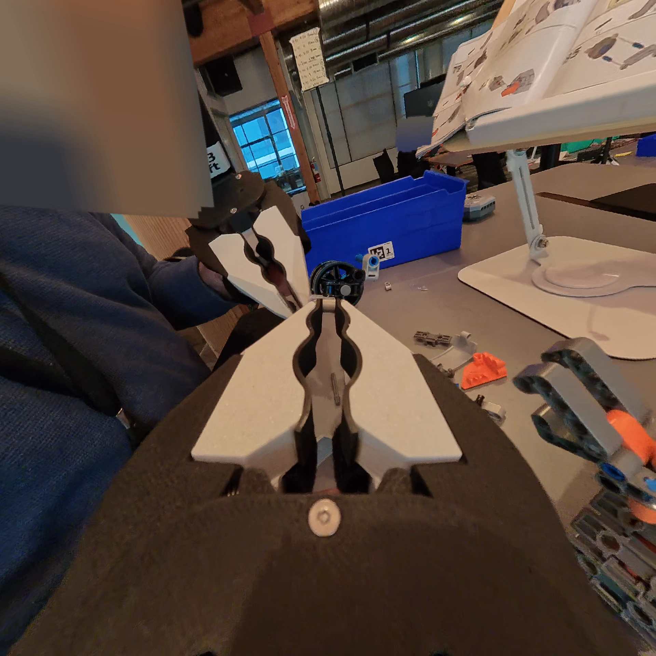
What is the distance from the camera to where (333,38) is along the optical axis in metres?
4.141

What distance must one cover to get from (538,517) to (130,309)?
1.055ft

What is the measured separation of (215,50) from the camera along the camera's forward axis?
3.842 meters

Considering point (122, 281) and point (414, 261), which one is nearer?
point (122, 281)

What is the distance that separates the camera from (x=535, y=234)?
1.144ft

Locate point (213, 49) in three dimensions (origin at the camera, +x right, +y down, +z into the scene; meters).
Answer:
(-1.605, -3.890, 3.843)

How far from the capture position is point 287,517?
4.9 cm

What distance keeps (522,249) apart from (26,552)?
1.829ft

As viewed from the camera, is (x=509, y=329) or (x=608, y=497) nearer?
(x=608, y=497)

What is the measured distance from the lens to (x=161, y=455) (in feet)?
0.206

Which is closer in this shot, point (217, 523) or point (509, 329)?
point (217, 523)

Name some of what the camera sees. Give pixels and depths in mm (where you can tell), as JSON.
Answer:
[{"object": "grey connector", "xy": [329, 305]}, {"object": "white book stand", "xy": [568, 269], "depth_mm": 312}, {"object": "blue bin", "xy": [382, 220], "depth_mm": 428}, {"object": "black wheel", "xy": [335, 278], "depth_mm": 161}]

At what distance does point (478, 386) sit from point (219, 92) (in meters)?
6.597

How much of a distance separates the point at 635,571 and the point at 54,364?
31.8 centimetres

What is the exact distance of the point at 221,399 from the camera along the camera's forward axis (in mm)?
77

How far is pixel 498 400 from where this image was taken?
0.220 m

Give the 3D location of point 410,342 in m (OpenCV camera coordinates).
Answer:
(0.092, 0.017, 0.307)

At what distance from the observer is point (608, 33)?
0.657ft
